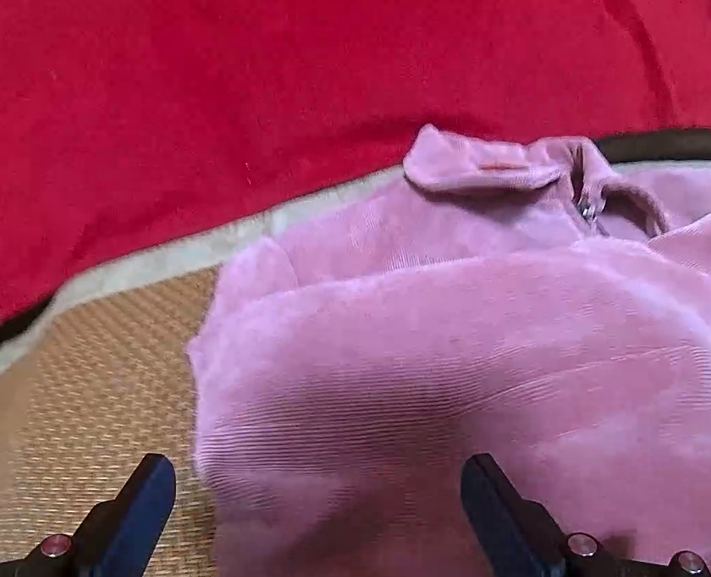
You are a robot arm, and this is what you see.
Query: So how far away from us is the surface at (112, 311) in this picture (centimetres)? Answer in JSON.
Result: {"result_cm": 28.0}
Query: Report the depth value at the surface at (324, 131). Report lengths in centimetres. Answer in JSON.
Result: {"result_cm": 32.9}
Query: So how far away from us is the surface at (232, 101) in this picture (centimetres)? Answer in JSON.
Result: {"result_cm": 32.5}
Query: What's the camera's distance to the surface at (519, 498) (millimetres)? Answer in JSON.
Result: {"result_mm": 80}
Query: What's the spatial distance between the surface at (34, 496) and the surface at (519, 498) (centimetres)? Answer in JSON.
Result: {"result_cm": 24.6}
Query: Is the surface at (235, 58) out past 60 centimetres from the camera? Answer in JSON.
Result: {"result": false}
